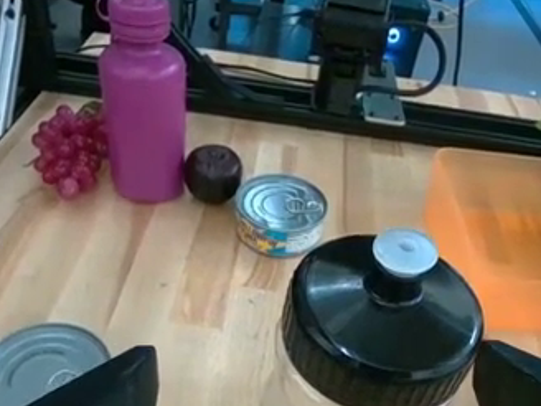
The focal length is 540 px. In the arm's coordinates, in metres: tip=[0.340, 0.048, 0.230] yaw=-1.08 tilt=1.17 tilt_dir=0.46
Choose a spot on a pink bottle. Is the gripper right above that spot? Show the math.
Pink bottle: pixel (141, 104)
Going straight down, the gripper lands: below the image
Offset right in the image ≈ -0.119 m
Offset up in the image ≈ 0.362 m
Image right, in the arm's axes = (cos(yaw), sin(yaw)) = (cos(-1.08), sin(-1.08)) = (0.471, -0.882)
Image up, in the arm's axes = (-sin(yaw), cos(yaw)) = (0.882, 0.471)
Move = offset right · image right + offset up · image up = -0.119 · (0.471, -0.882) + 0.362 · (0.882, 0.471) = (0.263, 0.275) m
New position = tip + move = (0.340, 0.048) + (0.263, 0.275) = (0.603, 0.323) m
Length of the move = √(0.263² + 0.275²) = 0.381 m
Lined up (within 0.02 m)? 0.381 ≥ 0.02, so no
